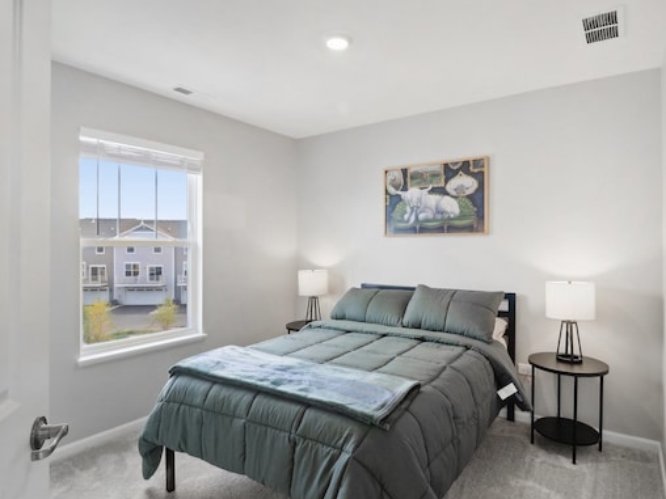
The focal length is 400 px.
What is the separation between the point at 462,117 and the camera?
3508 mm

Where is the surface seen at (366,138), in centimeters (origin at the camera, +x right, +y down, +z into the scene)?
(35, -113, 411)

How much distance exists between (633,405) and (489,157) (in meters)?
2.14

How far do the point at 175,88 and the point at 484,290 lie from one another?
117 inches

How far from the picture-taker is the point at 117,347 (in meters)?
3.18

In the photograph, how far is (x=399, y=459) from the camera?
158cm

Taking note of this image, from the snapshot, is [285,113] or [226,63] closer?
[226,63]

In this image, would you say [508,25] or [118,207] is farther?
[118,207]

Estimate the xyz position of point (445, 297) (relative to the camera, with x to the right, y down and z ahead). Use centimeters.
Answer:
(90, 39, 319)

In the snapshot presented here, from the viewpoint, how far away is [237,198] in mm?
3984

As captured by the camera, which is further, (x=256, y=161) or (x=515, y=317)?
(x=256, y=161)

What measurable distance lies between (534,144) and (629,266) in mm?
1157

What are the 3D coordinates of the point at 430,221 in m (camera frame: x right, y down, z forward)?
(0.90, -0.25, 3.68)

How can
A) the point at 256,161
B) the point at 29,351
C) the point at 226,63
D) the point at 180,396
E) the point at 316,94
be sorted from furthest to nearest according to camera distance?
the point at 256,161 > the point at 316,94 > the point at 226,63 > the point at 180,396 > the point at 29,351

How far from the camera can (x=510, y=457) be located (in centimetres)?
257

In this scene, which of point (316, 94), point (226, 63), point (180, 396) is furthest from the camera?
point (316, 94)

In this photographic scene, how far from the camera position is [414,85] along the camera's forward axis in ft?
10.1

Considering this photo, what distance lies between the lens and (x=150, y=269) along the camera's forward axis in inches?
135

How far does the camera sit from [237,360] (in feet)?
7.71

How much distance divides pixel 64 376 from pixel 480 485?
275 cm

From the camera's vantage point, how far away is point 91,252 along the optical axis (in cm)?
305

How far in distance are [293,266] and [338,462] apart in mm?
3117

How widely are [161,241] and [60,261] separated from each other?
774mm
